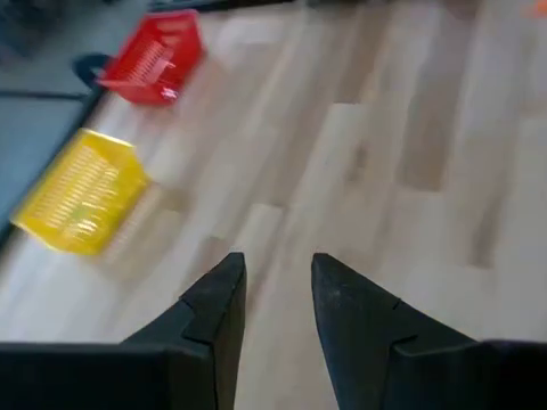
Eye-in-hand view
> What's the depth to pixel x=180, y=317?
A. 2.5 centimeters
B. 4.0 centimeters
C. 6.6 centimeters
C.
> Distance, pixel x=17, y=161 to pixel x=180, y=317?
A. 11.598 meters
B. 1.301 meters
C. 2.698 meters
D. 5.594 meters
C.
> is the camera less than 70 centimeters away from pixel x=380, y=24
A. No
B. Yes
B.
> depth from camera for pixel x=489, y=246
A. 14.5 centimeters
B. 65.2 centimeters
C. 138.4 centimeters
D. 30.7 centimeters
D.
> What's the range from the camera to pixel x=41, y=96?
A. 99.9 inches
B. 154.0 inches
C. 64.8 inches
A.
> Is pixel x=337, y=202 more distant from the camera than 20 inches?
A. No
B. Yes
A.
